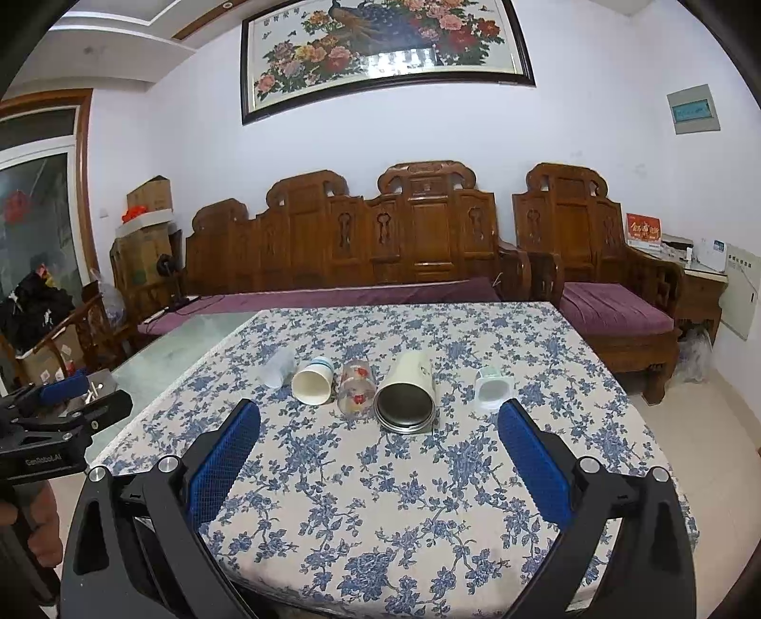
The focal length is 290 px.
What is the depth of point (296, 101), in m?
1.384
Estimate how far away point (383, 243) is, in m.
1.546
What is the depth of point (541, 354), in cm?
56.9
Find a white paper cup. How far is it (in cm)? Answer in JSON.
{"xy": [310, 385], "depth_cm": 50.0}
